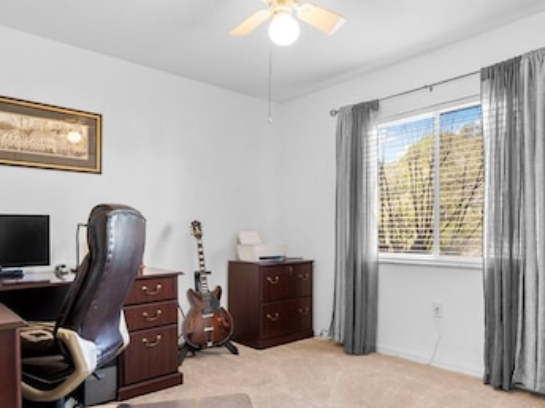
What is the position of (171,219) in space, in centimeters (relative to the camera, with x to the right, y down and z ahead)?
(-91, 15, 402)

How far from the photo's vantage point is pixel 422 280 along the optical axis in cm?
354

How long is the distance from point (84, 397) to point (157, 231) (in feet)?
5.18

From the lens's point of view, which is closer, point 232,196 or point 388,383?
point 388,383

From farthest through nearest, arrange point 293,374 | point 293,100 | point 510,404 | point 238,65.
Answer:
point 293,100, point 238,65, point 293,374, point 510,404

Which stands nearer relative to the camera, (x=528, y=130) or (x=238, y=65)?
(x=528, y=130)

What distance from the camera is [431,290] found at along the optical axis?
3464 millimetres

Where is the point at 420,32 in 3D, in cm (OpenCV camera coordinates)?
(108, -123, 322)

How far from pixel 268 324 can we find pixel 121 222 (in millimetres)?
2320

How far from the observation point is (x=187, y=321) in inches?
144

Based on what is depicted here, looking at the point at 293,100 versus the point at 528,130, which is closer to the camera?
the point at 528,130

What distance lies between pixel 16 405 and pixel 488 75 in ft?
10.8

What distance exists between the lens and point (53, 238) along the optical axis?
11.0 feet

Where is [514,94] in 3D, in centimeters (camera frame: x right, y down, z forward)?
(163, -73, 294)

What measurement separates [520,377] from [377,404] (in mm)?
1025

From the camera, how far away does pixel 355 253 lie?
3874 mm

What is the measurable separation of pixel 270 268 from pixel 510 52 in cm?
254

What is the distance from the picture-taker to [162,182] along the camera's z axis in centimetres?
399

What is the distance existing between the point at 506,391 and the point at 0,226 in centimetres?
352

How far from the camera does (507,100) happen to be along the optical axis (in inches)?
116

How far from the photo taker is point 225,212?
4.42 m

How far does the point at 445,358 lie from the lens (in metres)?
3.31

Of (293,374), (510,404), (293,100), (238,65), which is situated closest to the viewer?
(510,404)
